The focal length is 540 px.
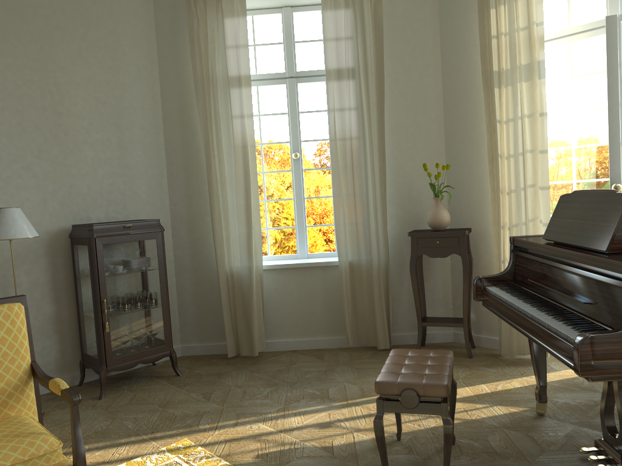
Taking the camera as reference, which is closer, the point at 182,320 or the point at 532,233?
the point at 532,233

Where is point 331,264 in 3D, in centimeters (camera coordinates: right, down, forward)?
(20, 31, 519)

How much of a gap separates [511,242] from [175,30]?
3.67 m

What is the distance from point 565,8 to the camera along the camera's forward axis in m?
4.52

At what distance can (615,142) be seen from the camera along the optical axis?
13.3ft

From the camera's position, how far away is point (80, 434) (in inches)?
91.9

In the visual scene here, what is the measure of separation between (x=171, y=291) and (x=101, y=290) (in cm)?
107

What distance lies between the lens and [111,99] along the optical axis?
15.9 ft

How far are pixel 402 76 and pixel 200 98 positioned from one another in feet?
6.23

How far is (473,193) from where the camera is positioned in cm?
495

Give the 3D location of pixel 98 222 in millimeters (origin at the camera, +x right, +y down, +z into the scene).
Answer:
(-1887, -94, 4789)

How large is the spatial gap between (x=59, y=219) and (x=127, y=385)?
1516 millimetres

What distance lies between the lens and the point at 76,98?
15.3 feet

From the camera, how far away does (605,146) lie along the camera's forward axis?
4387 millimetres

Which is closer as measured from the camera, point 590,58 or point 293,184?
point 590,58

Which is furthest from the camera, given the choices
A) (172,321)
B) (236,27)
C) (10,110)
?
(172,321)

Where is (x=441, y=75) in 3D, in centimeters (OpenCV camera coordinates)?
(123, -149, 508)

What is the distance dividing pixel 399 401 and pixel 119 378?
3001 mm

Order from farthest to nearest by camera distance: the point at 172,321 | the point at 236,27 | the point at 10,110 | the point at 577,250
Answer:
1. the point at 172,321
2. the point at 236,27
3. the point at 10,110
4. the point at 577,250

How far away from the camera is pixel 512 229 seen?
4495 mm

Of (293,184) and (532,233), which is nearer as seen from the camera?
(532,233)

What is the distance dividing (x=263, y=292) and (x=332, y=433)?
6.89 ft

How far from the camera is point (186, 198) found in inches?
207
